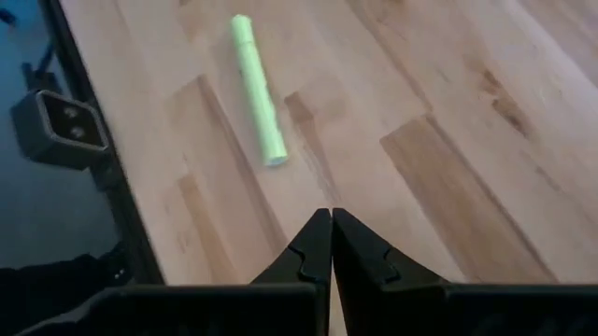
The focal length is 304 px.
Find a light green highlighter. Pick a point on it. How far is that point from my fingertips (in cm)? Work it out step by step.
Where the fingertips would meet: at (334, 219), depth ≈ 10.9 cm
Light green highlighter: at (257, 88), depth ≈ 21.5 cm
Ahead = object depth − fingertip depth = 21.5 − 10.9 = 10.6 cm
Right of the fingertips ≈ -4.4 cm
Down from the fingertips ≈ -7.4 cm
Total distance = √(ahead² + right² + down²) = √(10.6² + (-4.4)² + (-7.4)²) = 13.7 cm
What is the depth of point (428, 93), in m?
0.207
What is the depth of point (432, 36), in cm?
21.4
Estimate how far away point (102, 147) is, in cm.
22.8
